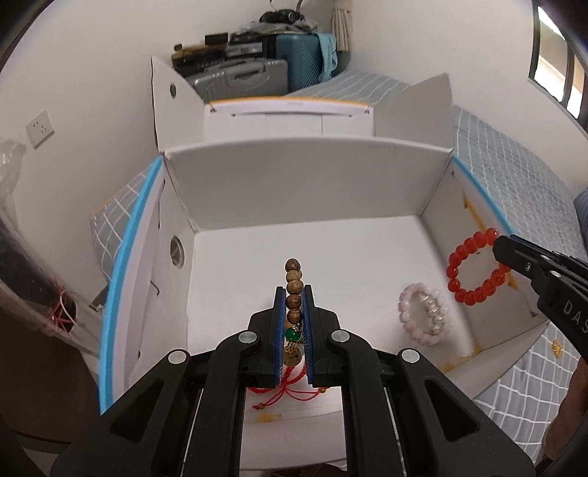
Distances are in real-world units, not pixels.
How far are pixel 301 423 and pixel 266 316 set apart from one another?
0.476 ft

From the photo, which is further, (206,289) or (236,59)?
(236,59)

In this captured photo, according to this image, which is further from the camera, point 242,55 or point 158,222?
point 242,55

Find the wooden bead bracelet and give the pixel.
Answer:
(294, 290)

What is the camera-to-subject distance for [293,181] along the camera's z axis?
0.231 metres

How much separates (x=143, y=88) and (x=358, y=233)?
0.818 metres

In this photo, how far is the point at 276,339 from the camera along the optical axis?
0.076 m

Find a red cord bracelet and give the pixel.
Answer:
(285, 391)

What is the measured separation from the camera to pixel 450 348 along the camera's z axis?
7.34 inches

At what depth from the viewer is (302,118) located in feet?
1.271

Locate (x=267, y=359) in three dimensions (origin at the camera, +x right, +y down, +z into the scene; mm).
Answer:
(-8, 39, 68)

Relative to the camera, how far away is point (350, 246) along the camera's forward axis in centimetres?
26.6

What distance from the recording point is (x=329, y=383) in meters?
0.062

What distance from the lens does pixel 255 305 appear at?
0.719 ft

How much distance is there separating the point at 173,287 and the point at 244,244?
100mm

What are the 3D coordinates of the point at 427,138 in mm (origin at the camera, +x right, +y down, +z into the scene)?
(194, -148, 258)

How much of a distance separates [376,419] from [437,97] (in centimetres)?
35.1

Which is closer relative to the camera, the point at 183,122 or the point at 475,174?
the point at 183,122

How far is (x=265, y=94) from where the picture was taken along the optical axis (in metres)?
0.675

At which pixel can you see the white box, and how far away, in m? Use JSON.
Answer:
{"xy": [309, 184], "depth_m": 0.235}
